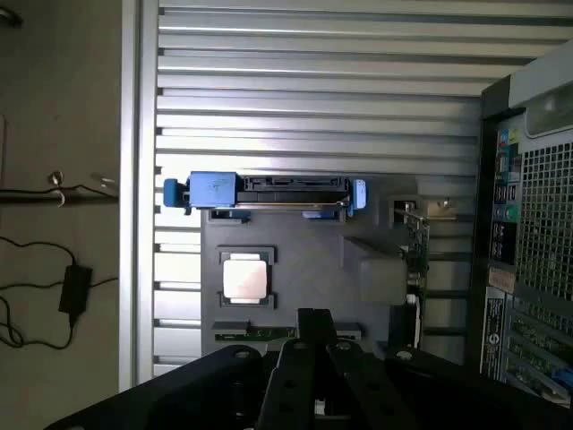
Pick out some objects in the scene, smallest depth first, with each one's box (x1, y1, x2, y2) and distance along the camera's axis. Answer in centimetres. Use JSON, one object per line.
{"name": "blue and black bracket", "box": [164, 172, 367, 221], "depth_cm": 20.0}
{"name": "black power adapter", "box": [58, 264, 92, 329], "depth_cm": 122.5}

